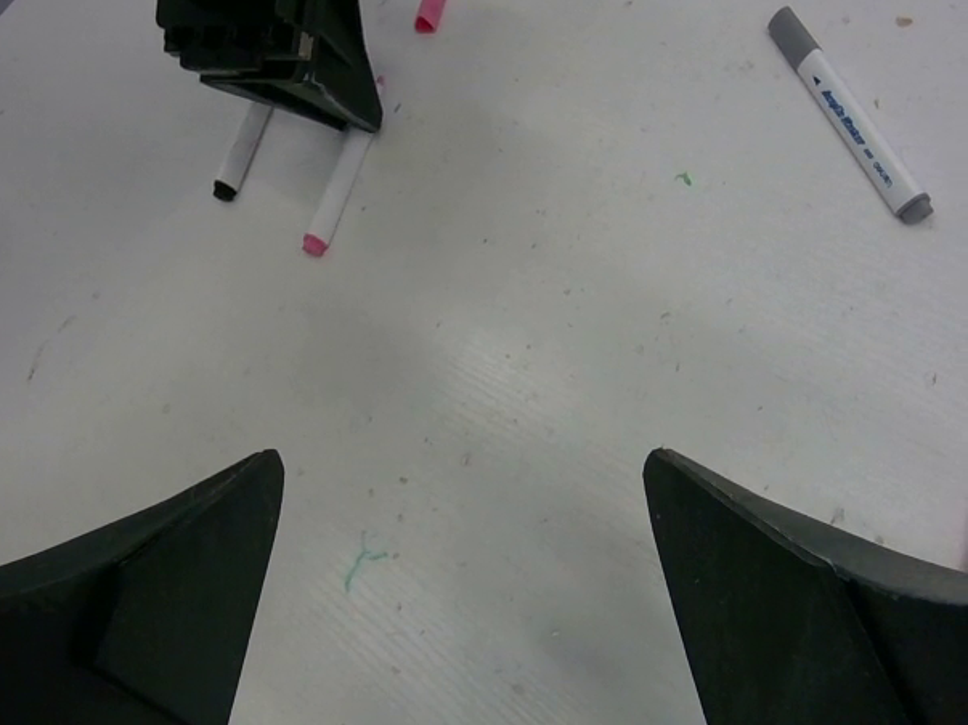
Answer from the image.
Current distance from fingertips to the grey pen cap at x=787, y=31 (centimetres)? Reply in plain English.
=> Distance from the fingertips to the grey pen cap at x=787, y=31: 27.7 cm.
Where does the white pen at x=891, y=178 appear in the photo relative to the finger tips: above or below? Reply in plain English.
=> The white pen at x=891, y=178 appears above the finger tips in the photo.
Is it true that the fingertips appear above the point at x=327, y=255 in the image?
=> No.
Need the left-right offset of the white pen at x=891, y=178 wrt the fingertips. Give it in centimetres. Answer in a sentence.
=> The lateral move that lines the hand up with the white pen at x=891, y=178 is 17.9 cm to the right.
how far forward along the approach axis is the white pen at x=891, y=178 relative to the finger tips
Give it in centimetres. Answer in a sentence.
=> Only counting the approach direction, the white pen at x=891, y=178 is forward of the fingertip plane by 14.6 cm.
